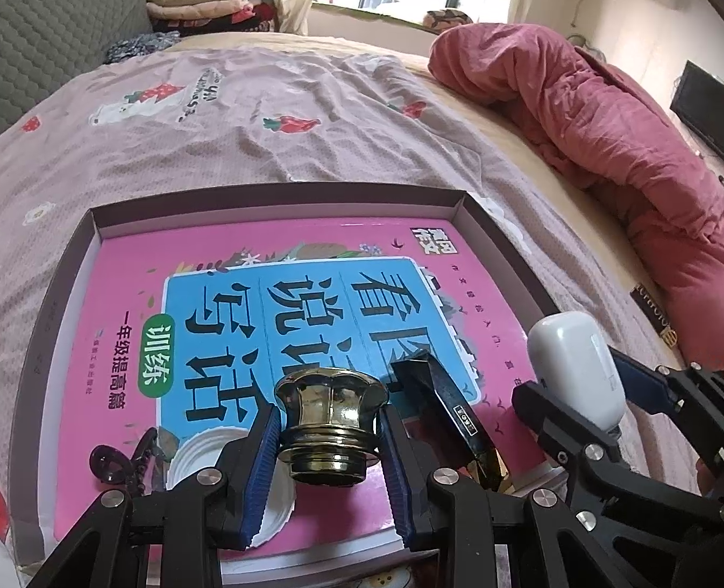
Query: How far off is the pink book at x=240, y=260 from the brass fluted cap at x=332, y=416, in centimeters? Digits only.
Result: 13.5
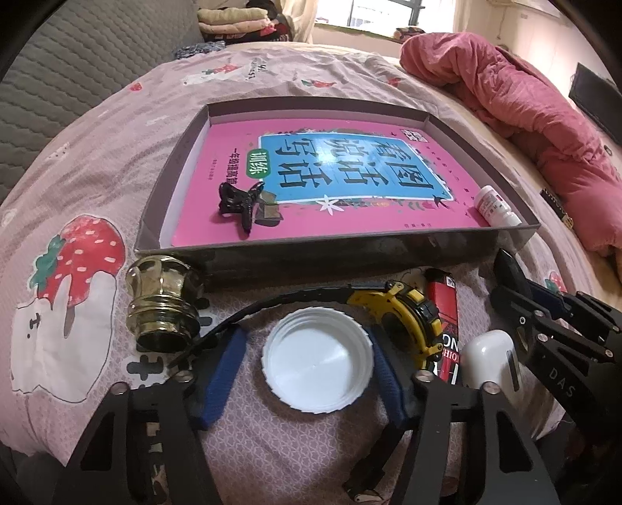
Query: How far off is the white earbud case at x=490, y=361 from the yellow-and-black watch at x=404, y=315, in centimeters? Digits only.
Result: 6.5
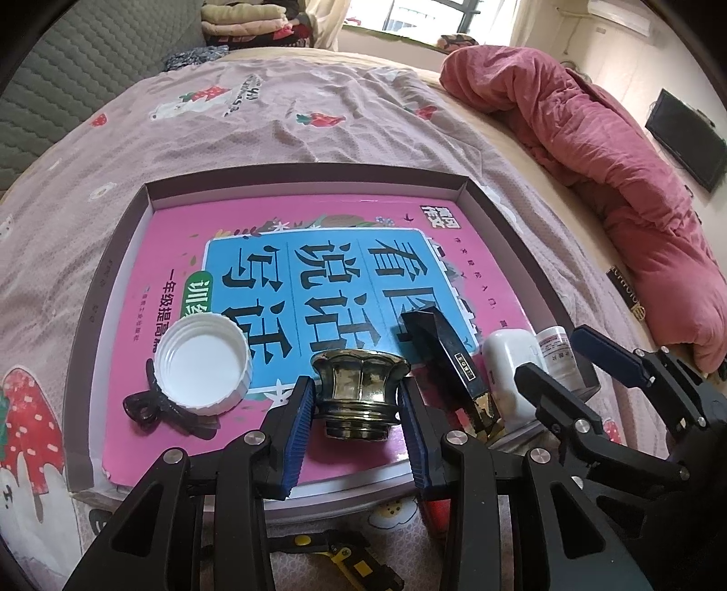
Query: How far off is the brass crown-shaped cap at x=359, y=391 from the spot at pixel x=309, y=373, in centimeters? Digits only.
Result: 4.2
